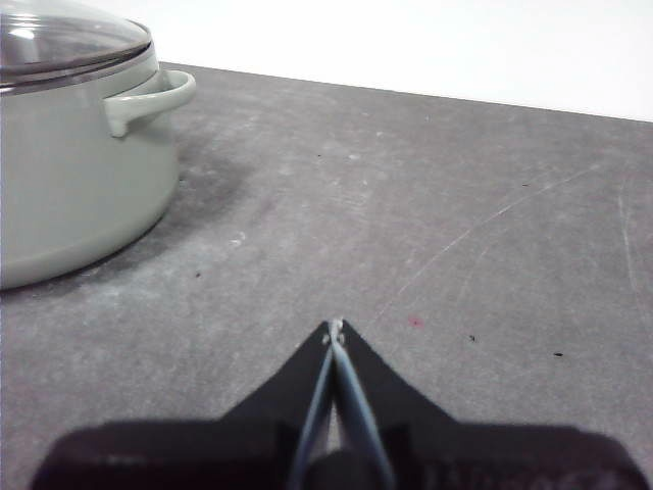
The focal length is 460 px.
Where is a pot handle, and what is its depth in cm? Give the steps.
Location: (123, 109)
Endpoints: (108, 120), (193, 79)
Span in pixels = √((193 − 108)² + (120 − 79)²) = 94 px
Physical span ≈ 6.2 cm
Distance = focal length × physical span / span in pixels = 460 × 6.2 / 94 = 30.3 cm
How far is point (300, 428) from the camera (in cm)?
7.6
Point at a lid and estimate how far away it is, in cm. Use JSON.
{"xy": [51, 38], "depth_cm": 38.7}
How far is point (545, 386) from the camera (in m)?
0.267
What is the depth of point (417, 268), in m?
0.353
